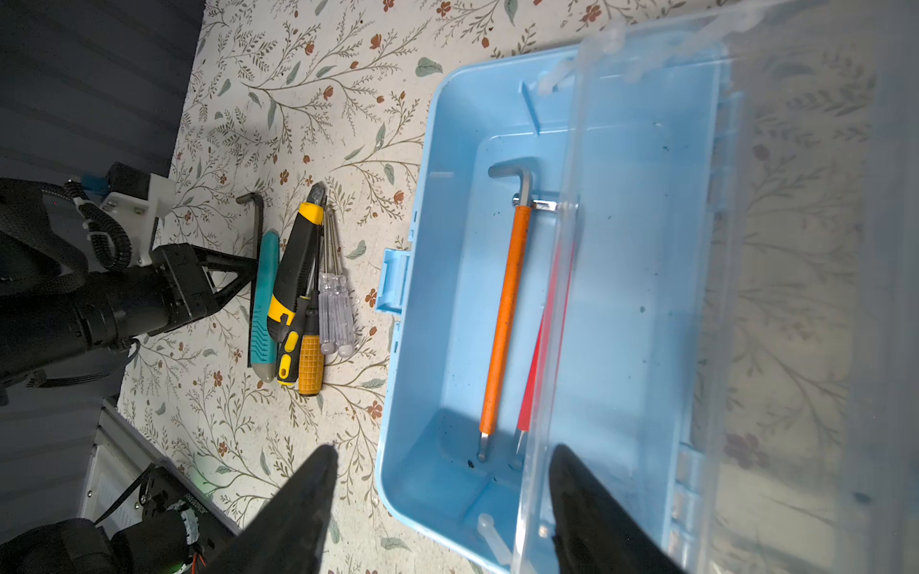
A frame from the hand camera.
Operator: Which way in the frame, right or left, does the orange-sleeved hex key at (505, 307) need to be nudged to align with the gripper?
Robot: Left.
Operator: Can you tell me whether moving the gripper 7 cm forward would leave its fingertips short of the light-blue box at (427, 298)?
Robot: Yes.
